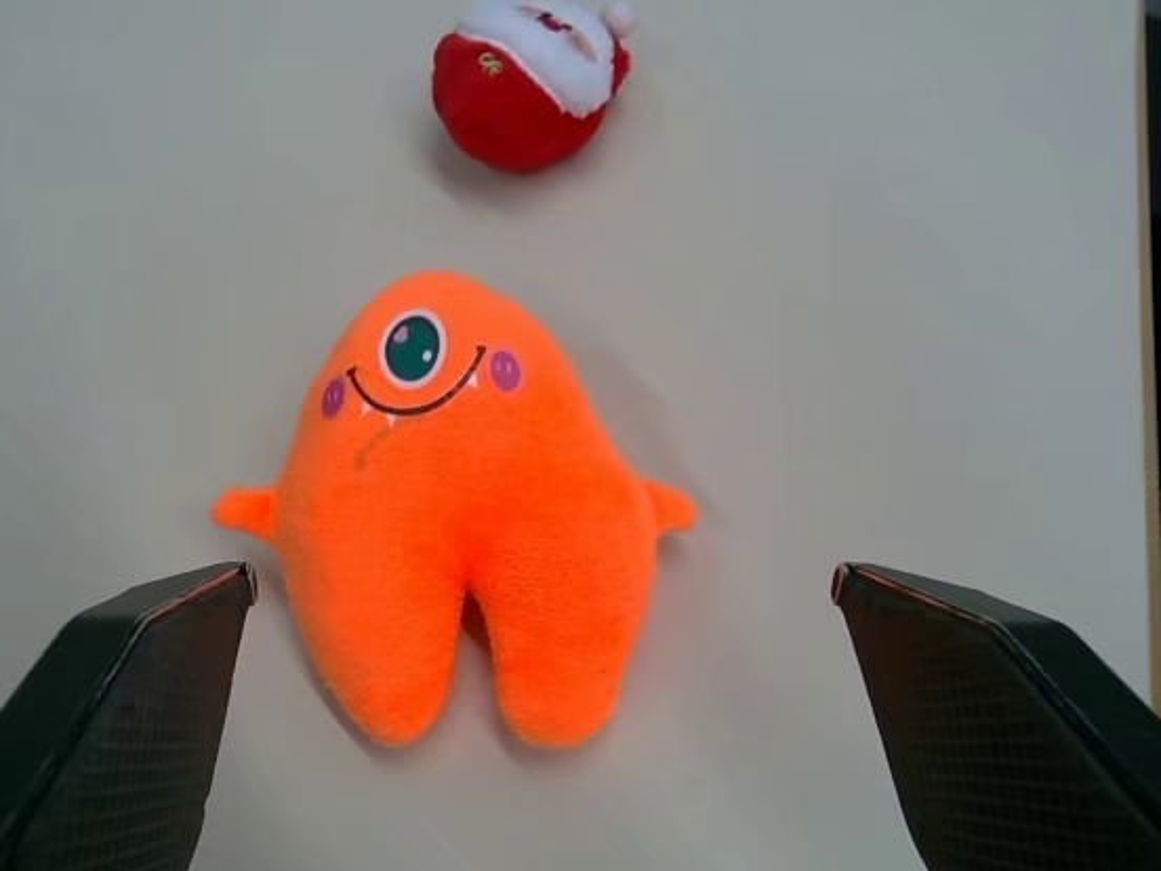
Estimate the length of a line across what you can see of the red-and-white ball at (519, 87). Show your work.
True size ≈ 6.1 cm
Endpoints: (432, 87), (621, 87)
Size in the image = 621 - 432 = 189 px
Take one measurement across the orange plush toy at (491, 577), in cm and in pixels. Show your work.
True size ≈ 11.1 cm
Endpoints: (318, 374), (611, 716)
Size in the image = √((611 - 318)² + (716 - 374)²) = 450 px
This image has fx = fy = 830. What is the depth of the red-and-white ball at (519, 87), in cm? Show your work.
Distance = focal length · true size / size in the image = 830 · 6.1 / 189 = 26.8 cm
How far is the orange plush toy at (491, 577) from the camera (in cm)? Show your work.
Distance = focal length · true size / size in the image = 830 · 11.1 / 450 = 20.5 cm
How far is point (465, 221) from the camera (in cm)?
28.1
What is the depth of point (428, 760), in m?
0.22
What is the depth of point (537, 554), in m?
0.20
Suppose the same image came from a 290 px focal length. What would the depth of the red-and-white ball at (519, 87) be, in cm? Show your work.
Distance = focal length · true size / size in the image = 290 · 6.1 / 189 = 9.4 cm
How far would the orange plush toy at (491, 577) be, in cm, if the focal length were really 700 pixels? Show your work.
Distance = focal length · true size / size in the image = 700 · 11.1 / 450 = 17.3 cm
